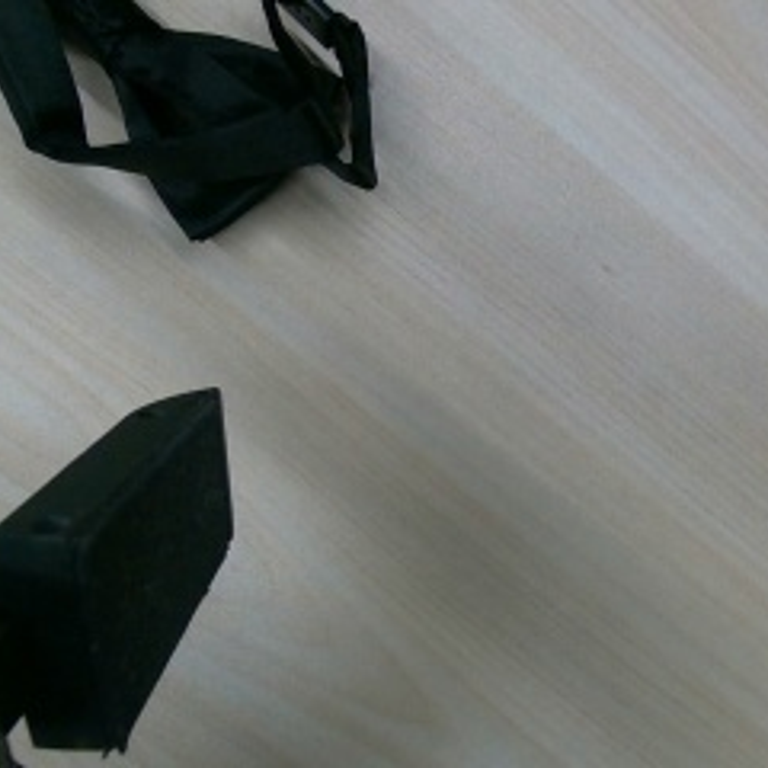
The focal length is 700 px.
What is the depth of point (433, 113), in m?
0.16
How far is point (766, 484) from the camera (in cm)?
17.0
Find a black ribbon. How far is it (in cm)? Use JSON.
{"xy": [225, 88], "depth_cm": 14.9}
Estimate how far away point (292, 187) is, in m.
0.16
